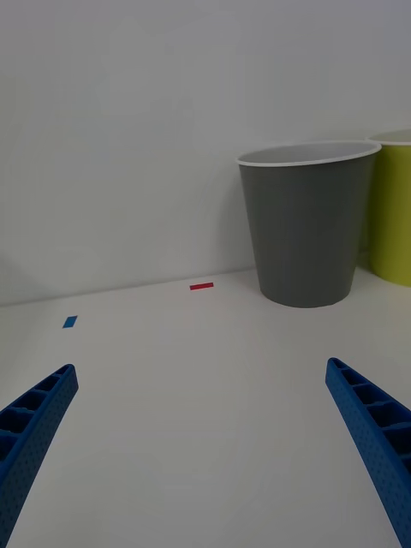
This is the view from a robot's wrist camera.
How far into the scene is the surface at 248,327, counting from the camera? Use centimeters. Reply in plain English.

The range from the camera to the surface at 248,327 is 50.7 centimeters.

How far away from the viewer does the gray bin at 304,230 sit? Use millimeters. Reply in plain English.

Measured from the camera, the gray bin at 304,230 is 468 millimeters away.

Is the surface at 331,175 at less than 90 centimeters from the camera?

yes

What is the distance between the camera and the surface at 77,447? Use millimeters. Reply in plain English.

From the lens, the surface at 77,447 is about 348 millimeters away.

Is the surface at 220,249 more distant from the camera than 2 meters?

no

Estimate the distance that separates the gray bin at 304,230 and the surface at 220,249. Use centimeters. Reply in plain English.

The straight-line distance between the gray bin at 304,230 and the surface at 220,249 is 22.4 centimeters.

